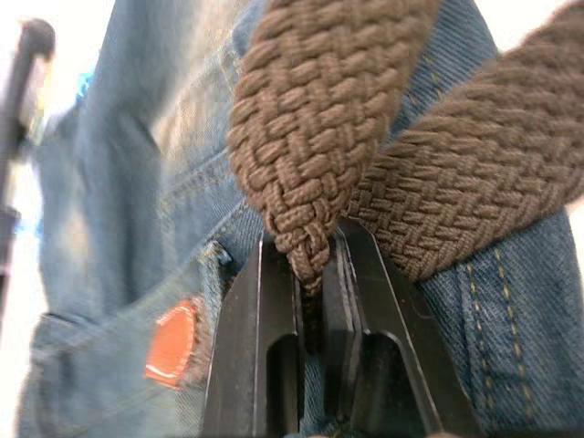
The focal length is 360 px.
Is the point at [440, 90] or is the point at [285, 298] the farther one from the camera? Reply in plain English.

Between the point at [285, 298] and the point at [440, 90], the one that lies farther from the camera is the point at [440, 90].

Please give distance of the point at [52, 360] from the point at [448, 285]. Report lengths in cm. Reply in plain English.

As the crow flies, the point at [52, 360] to the point at [448, 285] is 23.7 cm.

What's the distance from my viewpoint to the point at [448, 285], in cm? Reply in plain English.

The image puts the point at [448, 285] at a depth of 7.8 cm.

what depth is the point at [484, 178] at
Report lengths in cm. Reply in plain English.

The distance from the camera to the point at [484, 178] is 7.1 cm.

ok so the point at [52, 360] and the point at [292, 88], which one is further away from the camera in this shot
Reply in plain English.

For the point at [52, 360] versus the point at [292, 88], the deeper object is the point at [52, 360].

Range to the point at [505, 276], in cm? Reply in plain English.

The point at [505, 276] appears at a camera distance of 7.5 cm.

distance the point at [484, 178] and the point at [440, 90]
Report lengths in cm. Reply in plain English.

As the crow flies, the point at [484, 178] to the point at [440, 90] is 3.0 cm.

